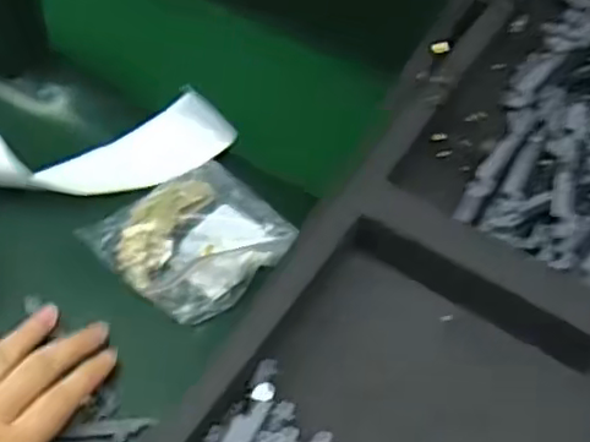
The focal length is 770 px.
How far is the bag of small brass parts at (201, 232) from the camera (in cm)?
49.6
